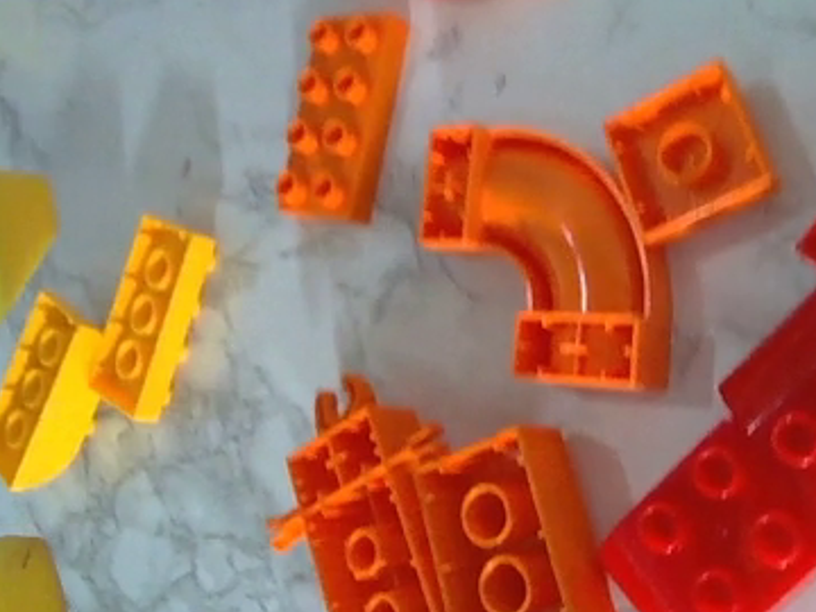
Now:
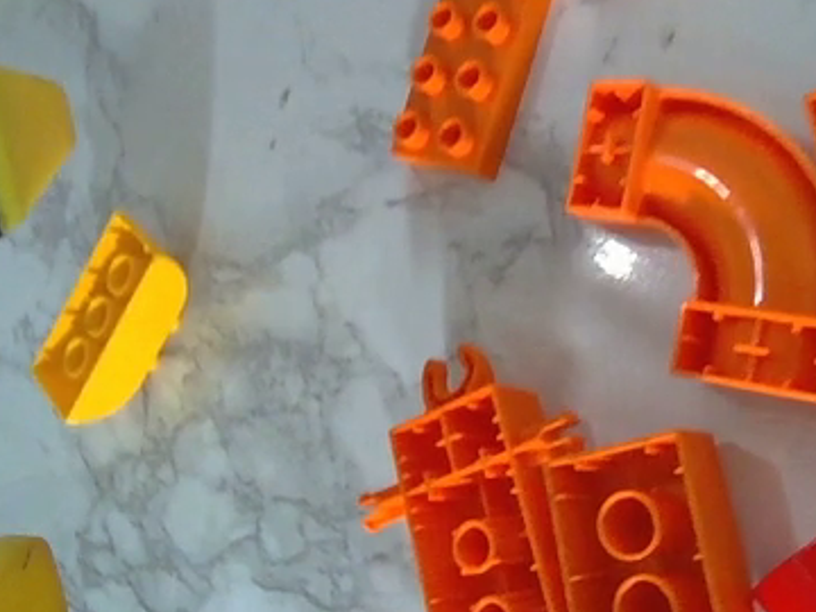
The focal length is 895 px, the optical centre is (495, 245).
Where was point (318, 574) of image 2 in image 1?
[248, 600]
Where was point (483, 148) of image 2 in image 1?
[353, 197]
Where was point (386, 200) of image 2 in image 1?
[280, 252]
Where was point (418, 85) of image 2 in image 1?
[294, 145]
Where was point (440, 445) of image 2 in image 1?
[329, 466]
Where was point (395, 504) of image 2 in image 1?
[296, 524]
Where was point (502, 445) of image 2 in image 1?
[378, 459]
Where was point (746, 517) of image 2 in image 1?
[595, 498]
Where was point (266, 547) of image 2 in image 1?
[201, 582]
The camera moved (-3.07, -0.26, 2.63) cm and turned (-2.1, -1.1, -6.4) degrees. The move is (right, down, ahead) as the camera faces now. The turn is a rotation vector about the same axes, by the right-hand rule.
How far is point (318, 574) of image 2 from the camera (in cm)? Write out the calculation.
In image 1: (248, 600)
Lens distortion: small
With the camera's turn undone = (248, 600) rotated by (2.1, 1.1, 6.4) degrees = (234, 533)
Disparity in x = 234 - 318 = -84 px
Pixels from centre = 234 - 495 = -261 px
Depth = (focal length * move right - pixels from centre * move ahead) / disparity = (895 * (-3.07) - (-261) * 2.63) / (-84) = (-2747.65 - (-686.43)) / (-84) = -2061.22 / (-84) = 24.5 cm
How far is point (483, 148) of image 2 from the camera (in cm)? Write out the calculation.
In image 1: (353, 197)
Lens distortion: small
With the camera's turn undone = (353, 197) rotated by (2.1, 1.1, 6.4) degrees = (378, 150)
Disparity in x = 378 - 483 = -105 px
Pixels from centre = 378 - 495 = -117 px
Depth = (focal length * move right - pixels from centre * move ahead) / disparity = (895 * (-3.07) - (-117) * 2.63) / (-105) = (-2747.65 - (-307.71)) / (-105) = -2439.94 / (-105) = 23.2 cm
